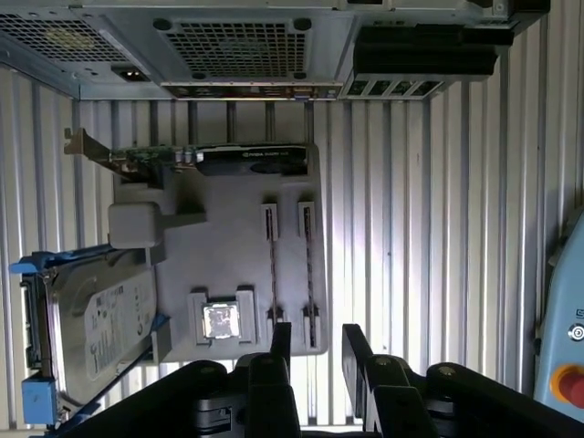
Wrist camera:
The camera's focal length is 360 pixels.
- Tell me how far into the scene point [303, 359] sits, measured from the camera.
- 38cm.
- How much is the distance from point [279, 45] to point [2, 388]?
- 44cm.
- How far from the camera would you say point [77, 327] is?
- 24cm.
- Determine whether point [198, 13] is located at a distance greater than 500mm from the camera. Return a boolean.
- False
